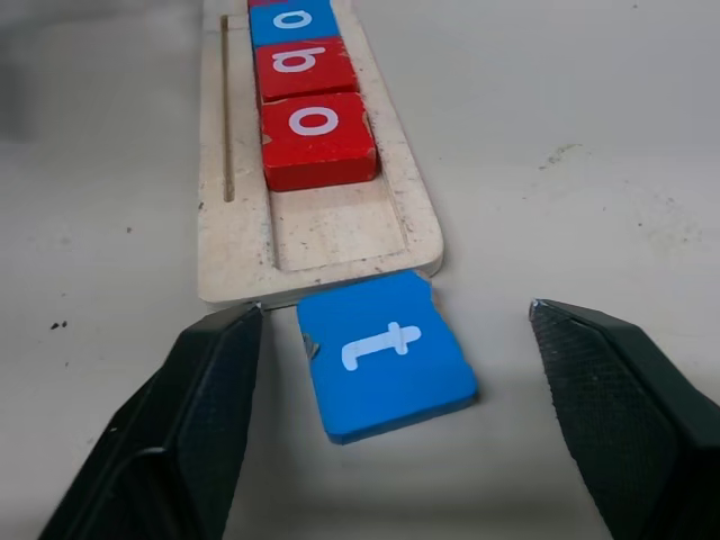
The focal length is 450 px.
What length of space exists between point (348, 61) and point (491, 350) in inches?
4.11

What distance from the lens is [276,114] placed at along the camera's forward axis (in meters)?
0.132

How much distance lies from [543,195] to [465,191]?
21 millimetres

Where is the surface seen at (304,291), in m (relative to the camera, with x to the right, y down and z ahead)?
(-0.012, 0.005, 0.104)

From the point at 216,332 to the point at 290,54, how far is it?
0.361ft

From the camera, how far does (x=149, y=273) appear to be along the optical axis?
10.8cm

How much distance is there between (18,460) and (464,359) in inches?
3.59

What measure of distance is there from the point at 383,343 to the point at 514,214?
0.169 feet

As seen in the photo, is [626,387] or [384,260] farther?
[384,260]

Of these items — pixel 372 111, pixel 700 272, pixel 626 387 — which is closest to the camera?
pixel 626 387

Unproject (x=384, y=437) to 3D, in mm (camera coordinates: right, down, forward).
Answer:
(6, 33, 89)

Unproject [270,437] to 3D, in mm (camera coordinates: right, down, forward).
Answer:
(-17, 34, 90)

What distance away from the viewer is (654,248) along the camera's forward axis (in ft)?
0.355

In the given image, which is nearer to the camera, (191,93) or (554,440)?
(554,440)

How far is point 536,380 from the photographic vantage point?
0.093 meters

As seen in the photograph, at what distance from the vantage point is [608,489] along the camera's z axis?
7.2 centimetres

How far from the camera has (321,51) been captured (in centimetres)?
15.0

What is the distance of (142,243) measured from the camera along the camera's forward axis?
114mm

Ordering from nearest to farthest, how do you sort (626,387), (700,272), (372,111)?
(626,387)
(700,272)
(372,111)

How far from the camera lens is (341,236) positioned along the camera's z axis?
11.6 centimetres

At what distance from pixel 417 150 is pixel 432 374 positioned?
6.9cm

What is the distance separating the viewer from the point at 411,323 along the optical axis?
0.310 feet

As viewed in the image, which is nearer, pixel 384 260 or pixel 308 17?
pixel 384 260
